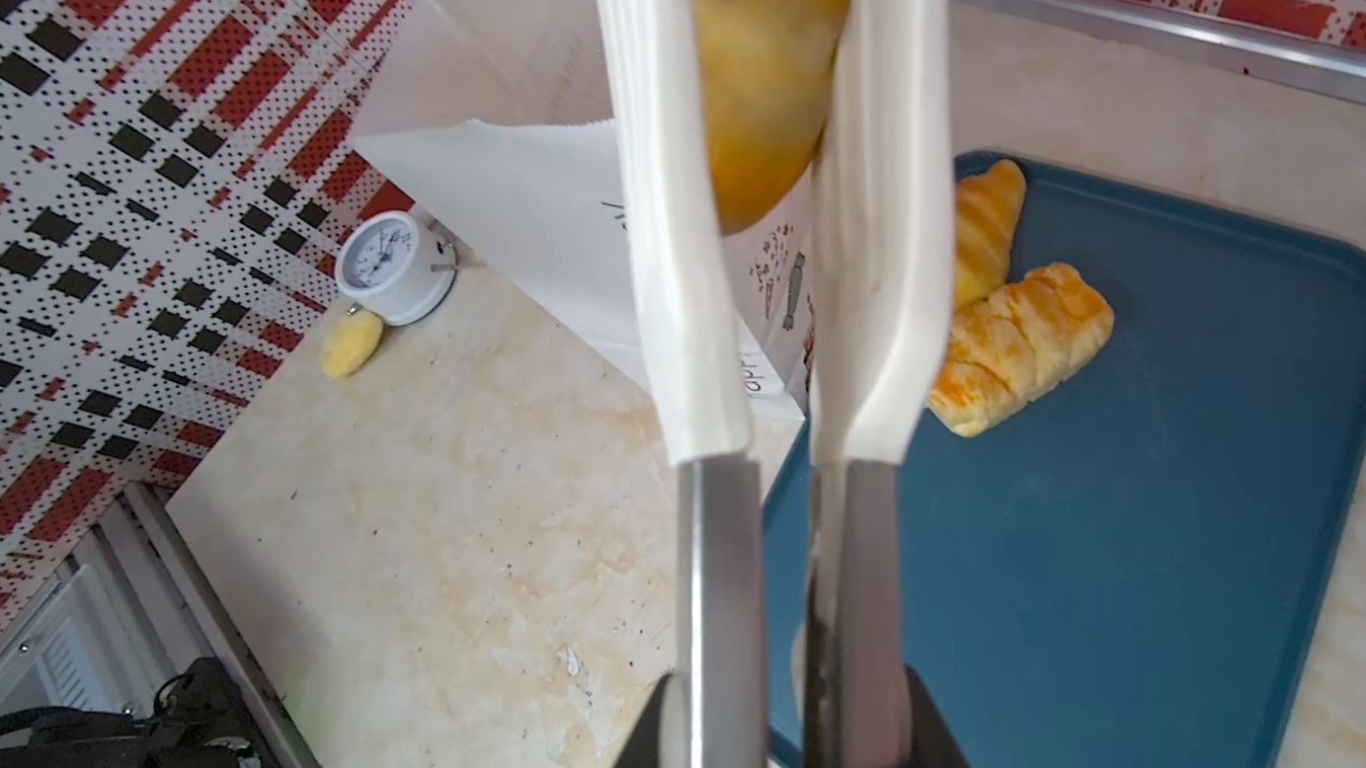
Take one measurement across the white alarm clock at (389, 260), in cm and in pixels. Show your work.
True span ≈ 10.0 cm
Opposite edges: (351, 234), (443, 297)
Span in pixels = sqrt((443 - 351)^2 + (297 - 234)^2) = 112 px
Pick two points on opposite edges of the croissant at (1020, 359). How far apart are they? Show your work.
True span ≈ 6.0 cm
Opposite edges: (983, 300), (1043, 395)
Span in pixels = sqrt((1043 - 983)^2 + (395 - 300)^2) = 112 px
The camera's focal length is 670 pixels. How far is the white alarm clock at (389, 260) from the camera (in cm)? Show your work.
Distance from the camera = focal length * true span / span in pixels = 670 * 10.0 / 112 = 59.8 cm
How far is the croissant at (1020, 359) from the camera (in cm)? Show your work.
Distance from the camera = focal length * true span / span in pixels = 670 * 6.0 / 112 = 35.9 cm
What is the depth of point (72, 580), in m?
0.577
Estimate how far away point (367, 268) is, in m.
0.571
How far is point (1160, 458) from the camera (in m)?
0.363
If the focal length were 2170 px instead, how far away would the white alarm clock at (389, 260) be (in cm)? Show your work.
Distance from the camera = focal length * true span / span in pixels = 2170 * 10.0 / 112 = 193.8 cm
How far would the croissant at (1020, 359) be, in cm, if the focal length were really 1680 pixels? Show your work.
Distance from the camera = focal length * true span / span in pixels = 1680 * 6.0 / 112 = 90.0 cm
